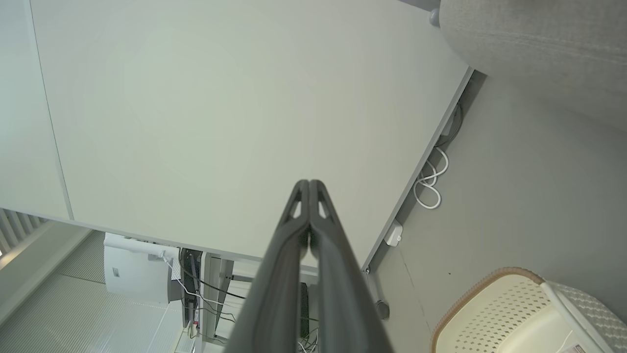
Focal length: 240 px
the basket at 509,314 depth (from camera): 16.7 inches
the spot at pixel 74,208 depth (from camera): 34.0 inches
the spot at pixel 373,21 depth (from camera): 23.7 inches
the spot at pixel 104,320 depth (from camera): 82.1 inches
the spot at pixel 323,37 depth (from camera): 24.2 inches
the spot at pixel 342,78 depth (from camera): 26.3 inches
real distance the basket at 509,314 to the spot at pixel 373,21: 27.7 inches
